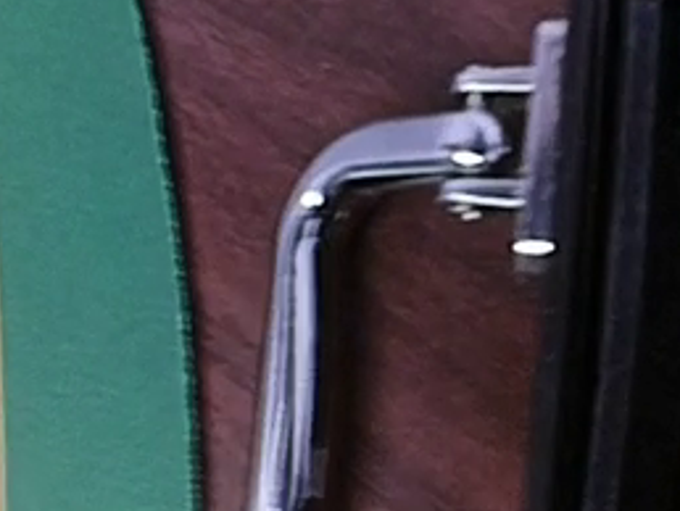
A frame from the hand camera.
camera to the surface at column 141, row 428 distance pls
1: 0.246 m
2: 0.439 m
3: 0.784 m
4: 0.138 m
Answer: 4: 0.138 m
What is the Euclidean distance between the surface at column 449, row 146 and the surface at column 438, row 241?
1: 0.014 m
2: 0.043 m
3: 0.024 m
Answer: 3: 0.024 m
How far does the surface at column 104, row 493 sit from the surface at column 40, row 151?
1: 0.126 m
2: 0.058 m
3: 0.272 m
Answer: 2: 0.058 m
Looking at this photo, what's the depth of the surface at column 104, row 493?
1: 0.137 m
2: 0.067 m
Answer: 1: 0.137 m
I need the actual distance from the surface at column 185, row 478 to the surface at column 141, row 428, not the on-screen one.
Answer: 0.011 m
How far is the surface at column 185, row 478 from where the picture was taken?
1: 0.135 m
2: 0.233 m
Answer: 1: 0.135 m
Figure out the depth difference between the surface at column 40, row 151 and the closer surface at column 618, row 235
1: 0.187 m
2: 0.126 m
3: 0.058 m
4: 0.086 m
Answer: 3: 0.058 m
